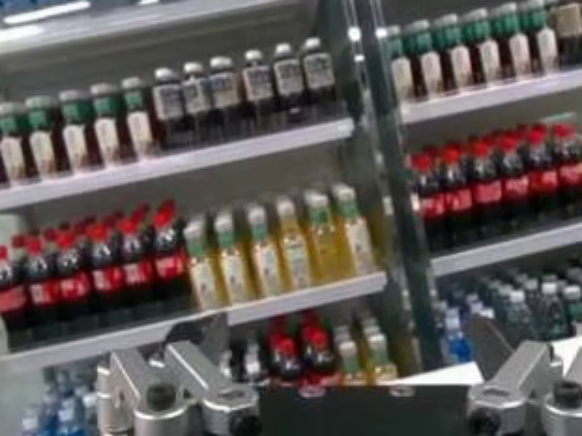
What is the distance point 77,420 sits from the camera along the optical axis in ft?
4.546

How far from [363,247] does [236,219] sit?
312 mm

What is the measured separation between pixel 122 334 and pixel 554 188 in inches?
40.93

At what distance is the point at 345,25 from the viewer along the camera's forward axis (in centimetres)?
125.8

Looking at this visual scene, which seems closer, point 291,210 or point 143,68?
point 291,210

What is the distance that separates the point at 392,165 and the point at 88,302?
72.8cm

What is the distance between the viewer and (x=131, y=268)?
1.375 m

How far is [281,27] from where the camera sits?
1.558m

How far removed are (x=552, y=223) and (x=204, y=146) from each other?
32.99 inches

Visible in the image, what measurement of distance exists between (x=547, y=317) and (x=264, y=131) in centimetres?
78.4

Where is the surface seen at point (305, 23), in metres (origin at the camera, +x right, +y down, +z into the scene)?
(0.038, -0.489, 1.514)

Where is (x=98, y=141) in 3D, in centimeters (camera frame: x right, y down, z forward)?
(-43.0, -17.2, 137.4)

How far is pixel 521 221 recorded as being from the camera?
144.4 centimetres

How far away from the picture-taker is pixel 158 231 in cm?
138.4

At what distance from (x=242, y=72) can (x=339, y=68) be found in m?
0.221

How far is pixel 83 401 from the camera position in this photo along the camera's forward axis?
139.2cm

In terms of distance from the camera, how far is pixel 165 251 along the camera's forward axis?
1.385m

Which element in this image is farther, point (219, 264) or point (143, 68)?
point (143, 68)

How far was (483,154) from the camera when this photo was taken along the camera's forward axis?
1429mm

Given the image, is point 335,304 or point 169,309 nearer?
point 169,309

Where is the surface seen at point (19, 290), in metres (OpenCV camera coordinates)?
(-0.591, 0.157, 1.368)
